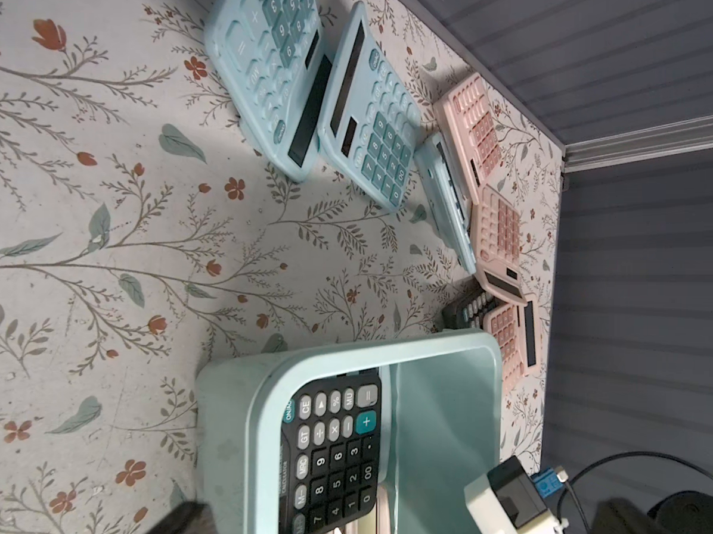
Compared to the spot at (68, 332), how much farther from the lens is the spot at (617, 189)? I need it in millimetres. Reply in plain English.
The spot at (617, 189) is 463 mm farther back.
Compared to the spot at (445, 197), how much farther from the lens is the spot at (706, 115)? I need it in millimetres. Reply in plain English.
The spot at (706, 115) is 231 mm farther back.
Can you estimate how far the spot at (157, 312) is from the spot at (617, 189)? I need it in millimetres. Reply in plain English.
My estimate is 782 mm.
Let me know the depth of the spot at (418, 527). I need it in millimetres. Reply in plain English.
It's about 363 mm away.
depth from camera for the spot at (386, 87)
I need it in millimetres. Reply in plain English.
Approximately 396 mm.
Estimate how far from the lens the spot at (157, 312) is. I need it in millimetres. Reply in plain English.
I'd estimate 290 mm.
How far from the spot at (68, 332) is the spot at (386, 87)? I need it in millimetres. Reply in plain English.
~315 mm
